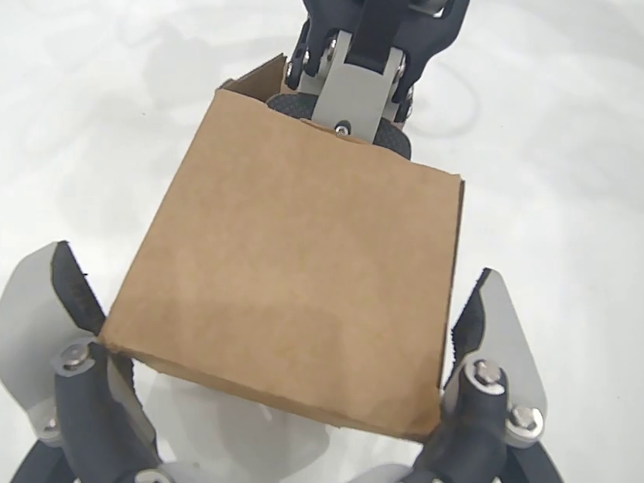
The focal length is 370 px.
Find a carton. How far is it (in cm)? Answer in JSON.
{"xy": [296, 272], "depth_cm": 9.4}
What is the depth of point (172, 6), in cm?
23.2
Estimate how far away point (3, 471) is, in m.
0.128
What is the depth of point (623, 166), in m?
0.253
